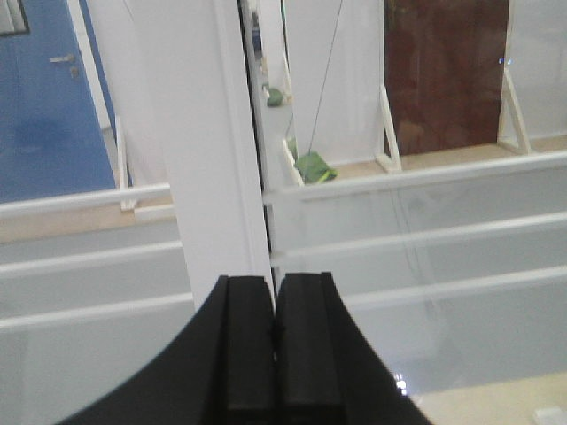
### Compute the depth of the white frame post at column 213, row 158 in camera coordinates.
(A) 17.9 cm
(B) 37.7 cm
B

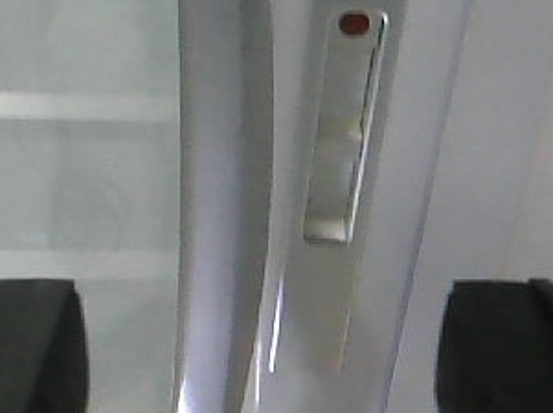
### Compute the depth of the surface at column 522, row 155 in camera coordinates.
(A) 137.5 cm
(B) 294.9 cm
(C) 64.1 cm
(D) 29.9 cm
D

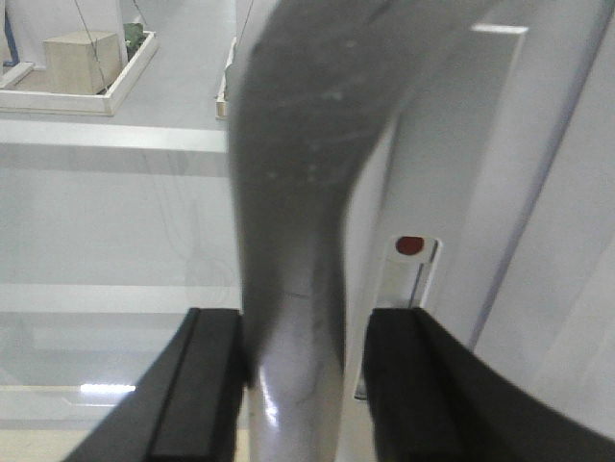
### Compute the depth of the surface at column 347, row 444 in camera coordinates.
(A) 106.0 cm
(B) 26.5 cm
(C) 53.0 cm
B

